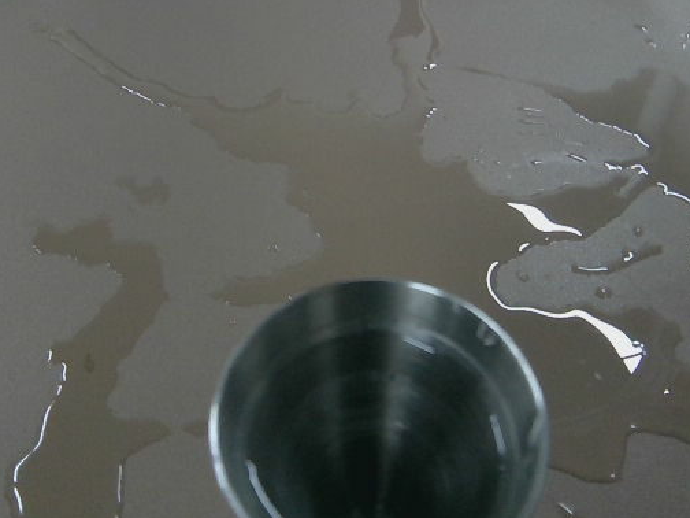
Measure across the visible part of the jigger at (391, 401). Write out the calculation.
Real size ≈ 4.8 cm
Edges: (212, 401), (544, 401)
Apparent size = 544 - 212 = 332 px
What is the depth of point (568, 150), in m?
0.30
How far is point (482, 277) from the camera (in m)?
0.25
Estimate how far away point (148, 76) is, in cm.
35.9
